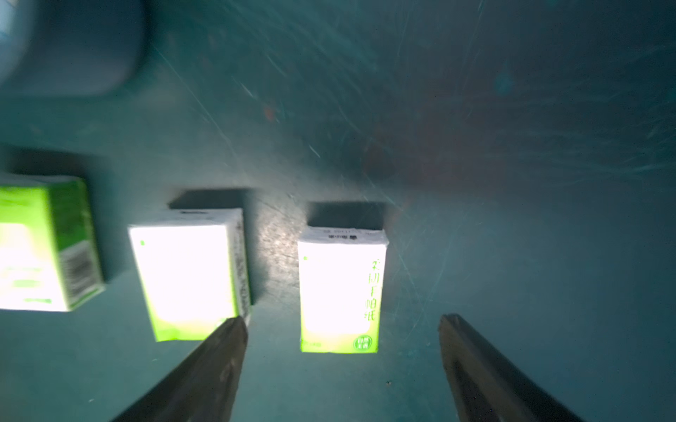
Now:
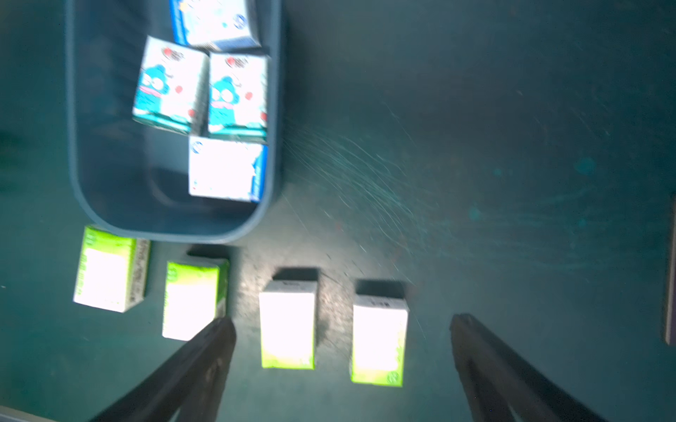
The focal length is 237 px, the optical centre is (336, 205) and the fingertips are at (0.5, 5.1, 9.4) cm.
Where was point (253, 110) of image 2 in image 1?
out of view
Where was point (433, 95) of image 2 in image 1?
out of view
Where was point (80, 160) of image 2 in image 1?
out of view
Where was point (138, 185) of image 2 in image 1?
out of view
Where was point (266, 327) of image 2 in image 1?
[152, 283]
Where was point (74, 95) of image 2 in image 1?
out of view
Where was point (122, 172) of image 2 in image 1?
out of view
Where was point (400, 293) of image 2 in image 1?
[377, 220]
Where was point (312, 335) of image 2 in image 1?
[234, 290]
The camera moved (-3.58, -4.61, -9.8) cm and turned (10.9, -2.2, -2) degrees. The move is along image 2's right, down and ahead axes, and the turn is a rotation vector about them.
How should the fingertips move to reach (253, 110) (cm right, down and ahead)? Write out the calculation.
Same point in image 1: out of view, so can't triangulate
Depth by eye ≈ 21.9 cm
Right of the camera ≈ -7.7 cm
Down from the camera ≈ -8.2 cm
From the fingertips = (right, down, depth) − fingertips = (-7.7, -8.2, 21.9) − (0.5, 5.1, 9.4) = (-8.2, -13.3, 12.5) cm
Between the fingers? no
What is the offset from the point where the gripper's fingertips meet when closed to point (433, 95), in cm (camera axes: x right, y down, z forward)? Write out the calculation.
Same point in image 1: out of view, so can't triangulate
Depth by eye ≈ 23.9 cm
Right of the camera ≈ 9.8 cm
Down from the camera ≈ -10.4 cm
From the fingertips = (right, down, depth) − fingertips = (9.8, -10.4, 23.9) − (0.5, 5.1, 9.4) = (9.3, -15.5, 14.5) cm
Between the fingers? no
